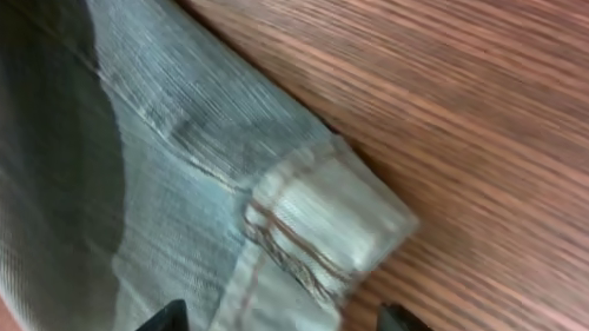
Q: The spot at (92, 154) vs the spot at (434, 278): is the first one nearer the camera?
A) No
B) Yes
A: A
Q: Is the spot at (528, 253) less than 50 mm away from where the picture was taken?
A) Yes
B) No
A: B
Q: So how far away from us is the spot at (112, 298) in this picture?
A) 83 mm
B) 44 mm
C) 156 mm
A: C
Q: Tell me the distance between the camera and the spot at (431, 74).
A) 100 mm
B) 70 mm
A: A
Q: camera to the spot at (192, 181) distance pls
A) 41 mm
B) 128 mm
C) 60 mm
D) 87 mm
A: B
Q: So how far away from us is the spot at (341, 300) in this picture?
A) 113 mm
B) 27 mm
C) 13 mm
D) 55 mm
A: A
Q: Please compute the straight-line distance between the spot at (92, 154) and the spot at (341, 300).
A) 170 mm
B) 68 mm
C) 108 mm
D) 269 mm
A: C
